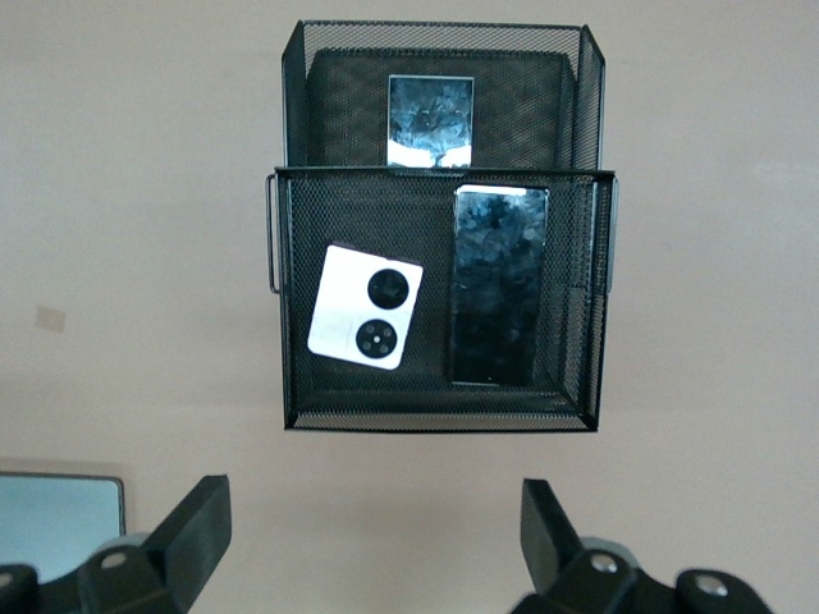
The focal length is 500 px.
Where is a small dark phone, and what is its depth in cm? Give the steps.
Pixel: (430, 122)
Endpoints: (387, 120), (470, 122)
Size in pixels = √((470 − 387)² + (122 − 120)²) = 83 px
Actual size ≈ 7.2 cm
Distance = focal length × actual size / size in pixels = 500 × 7.2 / 83 = 43.4 cm
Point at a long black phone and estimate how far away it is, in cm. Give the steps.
Pixel: (497, 285)
Endpoints: (494, 386), (502, 185)
Size in pixels = √((502 − 494)² + (386 − 185)²) = 201 px
Actual size ≈ 15.7 cm
Distance = focal length × actual size / size in pixels = 500 × 15.7 / 201 = 39.1 cm
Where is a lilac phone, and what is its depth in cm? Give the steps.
Pixel: (366, 307)
Endpoints: (351, 363), (376, 255)
Size in pixels = √((376 − 351)² + (363 − 255)²) = 111 px
Actual size ≈ 8.6 cm
Distance = focal length × actual size / size in pixels = 500 × 8.6 / 111 = 38.7 cm
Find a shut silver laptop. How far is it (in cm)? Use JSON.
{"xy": [58, 519], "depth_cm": 55.5}
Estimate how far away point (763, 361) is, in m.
0.54
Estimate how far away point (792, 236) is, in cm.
52.1
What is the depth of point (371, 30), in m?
0.48
